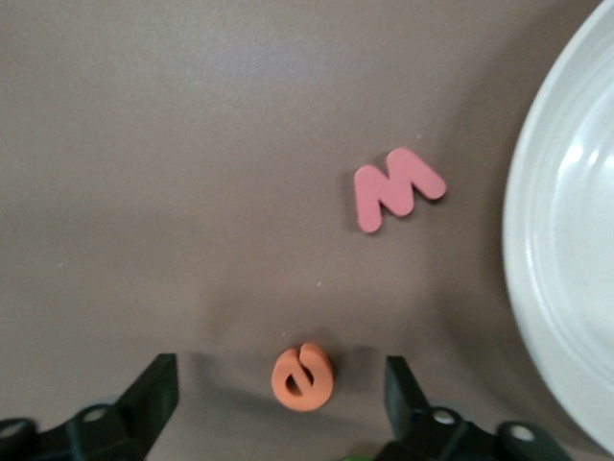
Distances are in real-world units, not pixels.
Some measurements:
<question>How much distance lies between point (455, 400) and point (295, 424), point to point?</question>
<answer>6.9 cm</answer>
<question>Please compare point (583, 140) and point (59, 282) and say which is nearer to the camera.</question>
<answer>Point (583, 140)</answer>
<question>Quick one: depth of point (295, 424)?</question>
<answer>16.2 cm</answer>
